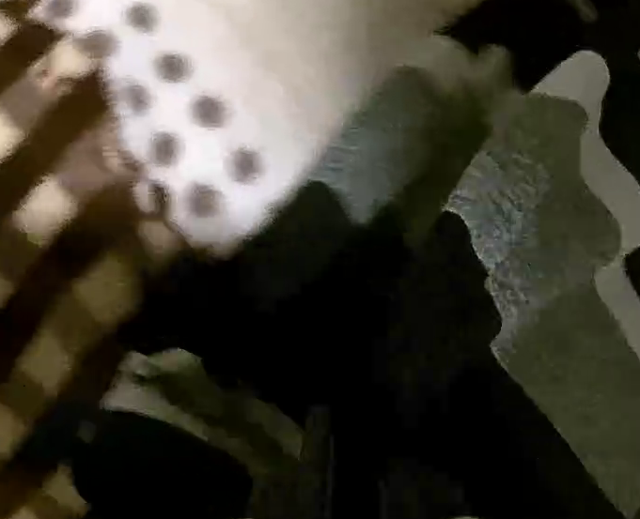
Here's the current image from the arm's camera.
Question: What's the camera's distance to the spot at pixel [254, 259]?
Options: 0.091 meters | 0.161 meters | 0.051 meters
Answer: 0.161 meters

Question: In this image, which is closer: the spot at pixel [37, 449] or the spot at pixel [301, 22]?
Options: the spot at pixel [37, 449] | the spot at pixel [301, 22]
Answer: the spot at pixel [37, 449]

Question: Let me know the depth of the spot at pixel [11, 68].
Options: 0.137 meters | 0.098 meters | 0.271 meters | 0.193 meters
Answer: 0.137 meters

Question: Looking at this photo, would you say the spot at pixel [353, 41] is nearer to the camera than the spot at pixel [166, 77]?
Options: No | Yes
Answer: No

